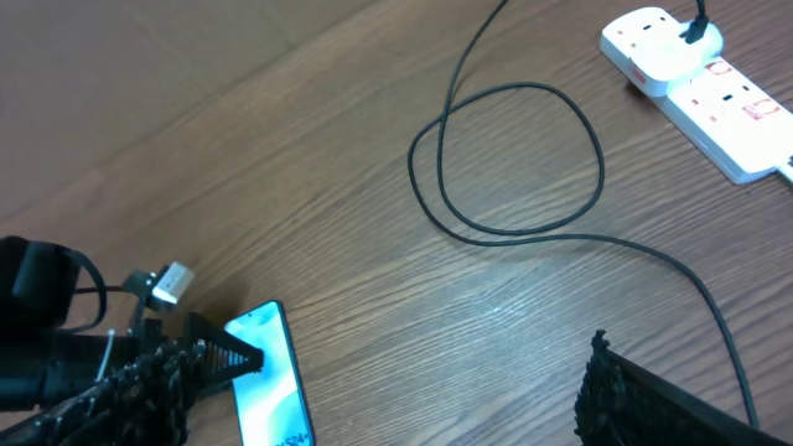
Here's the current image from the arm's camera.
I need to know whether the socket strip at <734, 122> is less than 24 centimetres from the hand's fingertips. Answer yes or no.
No
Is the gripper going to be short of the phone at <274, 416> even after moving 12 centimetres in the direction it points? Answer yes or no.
Yes
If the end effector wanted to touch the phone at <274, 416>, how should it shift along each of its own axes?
12.0 centimetres to the left, 27.4 centimetres down, 21.2 centimetres forward
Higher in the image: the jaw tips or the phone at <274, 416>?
The jaw tips
